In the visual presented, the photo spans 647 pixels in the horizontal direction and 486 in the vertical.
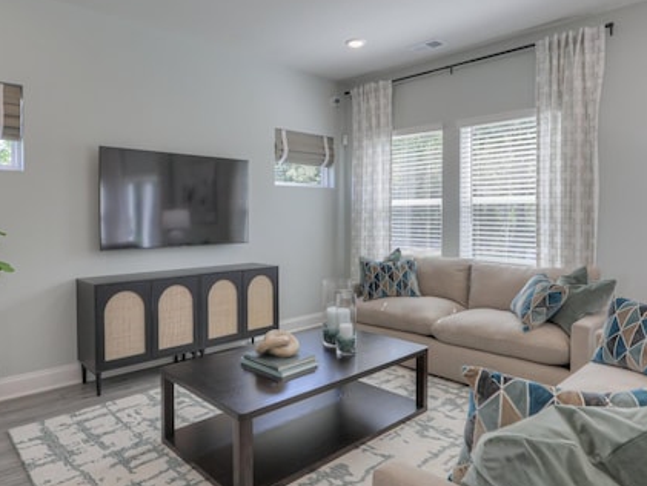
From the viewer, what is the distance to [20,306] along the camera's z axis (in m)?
3.03

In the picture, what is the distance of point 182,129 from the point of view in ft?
12.7

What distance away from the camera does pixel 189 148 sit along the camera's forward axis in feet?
12.9

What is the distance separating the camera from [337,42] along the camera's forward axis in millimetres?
4035

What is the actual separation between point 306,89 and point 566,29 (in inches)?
95.3

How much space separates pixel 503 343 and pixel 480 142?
2.03 metres

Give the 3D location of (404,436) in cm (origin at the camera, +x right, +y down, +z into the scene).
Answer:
(44, 106, 259)

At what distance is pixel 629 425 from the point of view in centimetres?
95

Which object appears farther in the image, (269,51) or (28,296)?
(269,51)

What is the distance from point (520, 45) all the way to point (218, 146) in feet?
9.10

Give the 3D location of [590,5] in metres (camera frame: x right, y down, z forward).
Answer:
(1.96, -1.76, 3.50)

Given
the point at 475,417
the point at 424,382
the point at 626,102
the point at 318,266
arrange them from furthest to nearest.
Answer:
the point at 318,266
the point at 626,102
the point at 424,382
the point at 475,417

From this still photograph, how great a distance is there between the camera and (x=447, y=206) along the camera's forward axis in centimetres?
457

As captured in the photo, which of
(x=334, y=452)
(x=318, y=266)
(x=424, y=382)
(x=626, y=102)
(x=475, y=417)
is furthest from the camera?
(x=318, y=266)

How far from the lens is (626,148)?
3.63 metres

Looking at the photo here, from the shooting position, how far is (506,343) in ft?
10.3

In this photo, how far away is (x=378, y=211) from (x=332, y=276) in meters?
0.95

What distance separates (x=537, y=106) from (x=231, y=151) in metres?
2.67

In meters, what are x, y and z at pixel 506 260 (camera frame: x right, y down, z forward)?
(1.63, 0.15, 4.27)

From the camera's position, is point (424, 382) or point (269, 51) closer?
point (424, 382)

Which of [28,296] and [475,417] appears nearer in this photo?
[475,417]

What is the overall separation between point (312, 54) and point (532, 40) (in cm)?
190

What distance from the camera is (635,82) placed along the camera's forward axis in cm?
356
